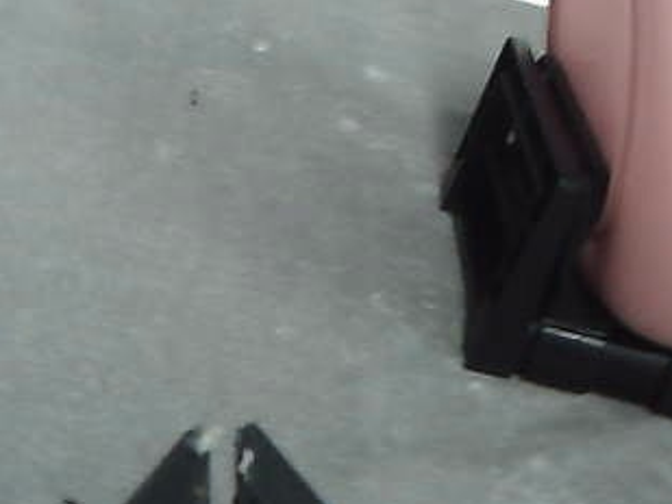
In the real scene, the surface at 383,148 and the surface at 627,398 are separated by 168 mm, point to point.
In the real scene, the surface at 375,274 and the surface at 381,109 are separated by 152 mm, point to point.
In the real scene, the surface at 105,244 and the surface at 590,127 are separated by 172 mm, point to point.
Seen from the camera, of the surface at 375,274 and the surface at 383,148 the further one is the surface at 383,148.
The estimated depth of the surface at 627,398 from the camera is 361 mm.
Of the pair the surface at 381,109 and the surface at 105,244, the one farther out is the surface at 381,109.
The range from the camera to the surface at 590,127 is 342 mm.
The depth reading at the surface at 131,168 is 393 mm.
